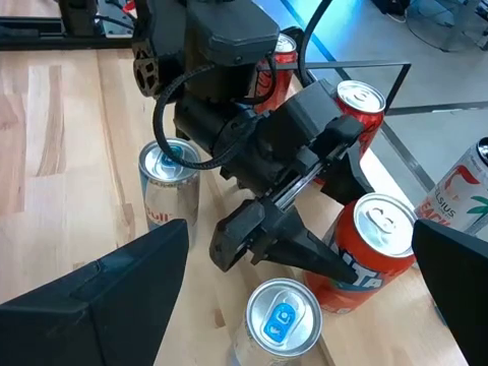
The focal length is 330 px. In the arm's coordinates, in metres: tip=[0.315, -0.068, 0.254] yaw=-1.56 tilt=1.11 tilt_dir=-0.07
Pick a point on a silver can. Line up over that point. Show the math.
Silver can: pixel (278, 333)
Where the gripper would land: (256, 351)
Error right in the image ≈ 0.013 m
Error up in the image ≈ 0.011 m
Image right, in the arm's axes = (cos(yaw), sin(yaw)) = (cos(-1.56), sin(-1.56)) = (0.011, -1.000)
Image up, in the arm's axes = (-sin(yaw), cos(yaw)) = (1.000, 0.011)
Move = error right · image right + error up · image up = 0.013 · (0.011, -1.000) + 0.011 · (1.000, 0.011) = (0.011, -0.013) m
New position = tip + move = (0.315, -0.068) + (0.011, -0.013) = (0.326, -0.081) m
Length of the move = √(0.011² + (-0.013)²) = 0.017 m
Lined up to begin with (within 0.02 m)? 0.017 < 0.02, so yes
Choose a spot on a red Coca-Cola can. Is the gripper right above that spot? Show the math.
Red Coca-Cola can: pixel (285, 49)
Where the gripper would land: (256, 351)
Error right in the image ≈ 0.021 m
Error up in the image ≈ 0.398 m
Image right, in the arm's axes = (cos(yaw), sin(yaw)) = (cos(-1.56), sin(-1.56)) = (0.011, -1.000)
Image up, in the arm's axes = (-sin(yaw), cos(yaw)) = (1.000, 0.011)
Move = error right · image right + error up · image up = 0.021 · (0.011, -1.000) + 0.398 · (1.000, 0.011) = (0.398, -0.017) m
New position = tip + move = (0.315, -0.068) + (0.398, -0.017) = (0.713, -0.085) m
Length of the move = √(0.398² + (-0.017)²) = 0.398 m
Lined up (within 0.02 m)? 0.398 ≥ 0.02, so no
